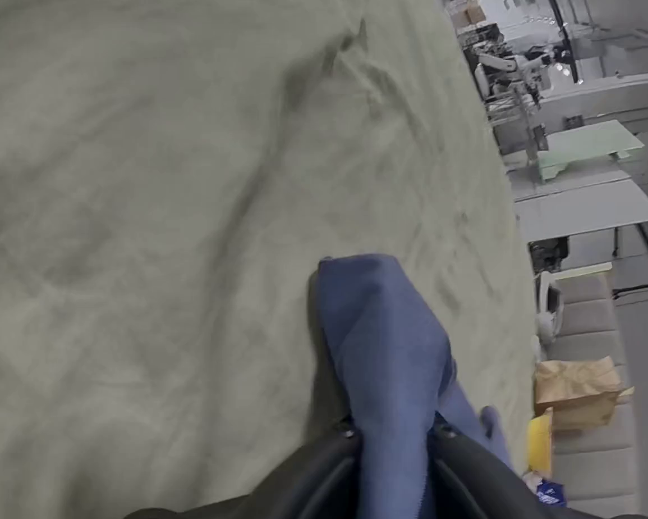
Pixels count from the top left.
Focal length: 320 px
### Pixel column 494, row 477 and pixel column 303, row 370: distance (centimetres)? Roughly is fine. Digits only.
7

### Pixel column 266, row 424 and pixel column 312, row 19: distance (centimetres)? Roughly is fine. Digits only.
18

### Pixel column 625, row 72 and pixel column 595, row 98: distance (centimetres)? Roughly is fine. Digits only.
145

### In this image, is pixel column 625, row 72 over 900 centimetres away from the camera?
nope

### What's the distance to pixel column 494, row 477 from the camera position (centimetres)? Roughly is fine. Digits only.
5

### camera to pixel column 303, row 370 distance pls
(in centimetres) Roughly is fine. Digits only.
11

